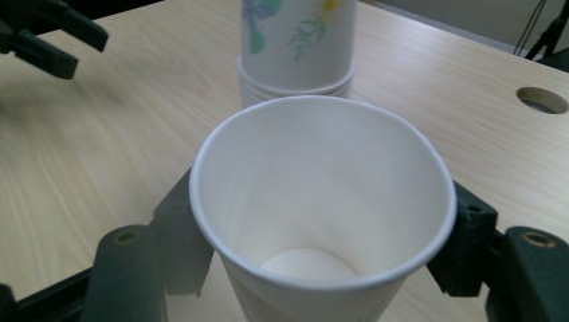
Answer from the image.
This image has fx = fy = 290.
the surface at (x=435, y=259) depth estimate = 79 millimetres
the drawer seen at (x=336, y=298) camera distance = not in frame
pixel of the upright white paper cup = (x=322, y=207)
